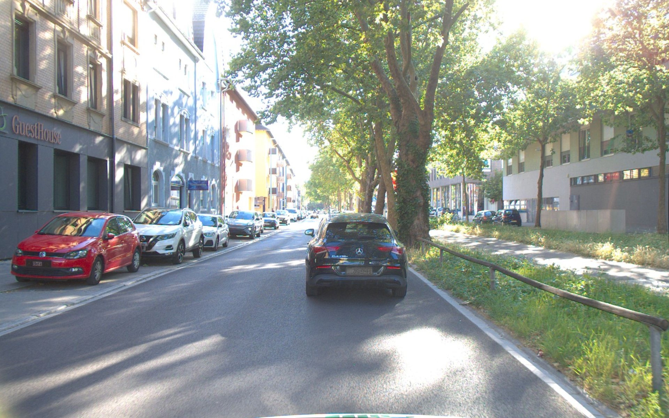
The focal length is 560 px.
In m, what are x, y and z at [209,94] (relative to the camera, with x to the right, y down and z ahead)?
(-9.82, -7.97, 42.27)

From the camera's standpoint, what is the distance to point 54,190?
20082mm

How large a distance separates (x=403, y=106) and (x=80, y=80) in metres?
11.9

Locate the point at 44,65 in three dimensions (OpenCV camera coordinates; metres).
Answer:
(-9.53, -4.31, 18.15)

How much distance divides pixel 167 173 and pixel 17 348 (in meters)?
25.6

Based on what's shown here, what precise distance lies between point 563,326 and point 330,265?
357cm

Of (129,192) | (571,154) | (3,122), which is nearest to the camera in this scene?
(3,122)

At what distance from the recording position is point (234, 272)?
1405 centimetres

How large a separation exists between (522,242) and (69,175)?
55.7ft

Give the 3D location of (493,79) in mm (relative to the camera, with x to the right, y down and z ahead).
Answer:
(7572, -5917, 27668)

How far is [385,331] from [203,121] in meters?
35.2

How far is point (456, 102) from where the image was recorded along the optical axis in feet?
84.4

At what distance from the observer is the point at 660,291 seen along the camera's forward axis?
8.78 meters

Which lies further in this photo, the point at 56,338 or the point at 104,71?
the point at 104,71

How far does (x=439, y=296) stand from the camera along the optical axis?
10.2 meters

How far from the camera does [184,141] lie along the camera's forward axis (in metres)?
35.0

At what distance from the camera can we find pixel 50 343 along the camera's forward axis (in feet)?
22.4

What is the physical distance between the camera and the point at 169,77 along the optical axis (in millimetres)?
31721

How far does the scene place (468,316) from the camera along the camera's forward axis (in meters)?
8.29

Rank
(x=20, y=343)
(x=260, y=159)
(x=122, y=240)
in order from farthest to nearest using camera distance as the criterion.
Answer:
(x=260, y=159) → (x=122, y=240) → (x=20, y=343)

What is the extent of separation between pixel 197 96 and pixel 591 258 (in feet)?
96.7

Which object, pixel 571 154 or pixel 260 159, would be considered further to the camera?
pixel 260 159

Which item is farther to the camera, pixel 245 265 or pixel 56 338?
pixel 245 265
